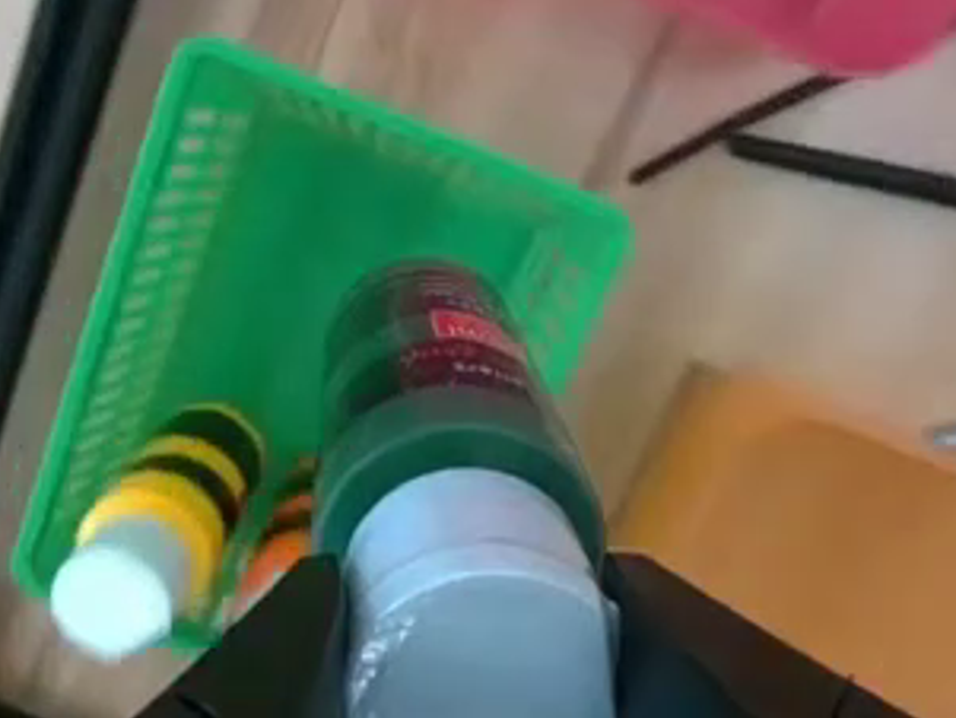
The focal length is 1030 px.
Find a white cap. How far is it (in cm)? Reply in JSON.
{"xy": [125, 576], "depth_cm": 22.2}
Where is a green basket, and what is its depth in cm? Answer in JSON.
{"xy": [300, 189], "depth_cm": 29.2}
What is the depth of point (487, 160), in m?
0.234
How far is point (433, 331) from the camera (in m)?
0.138
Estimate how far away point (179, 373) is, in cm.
30.9
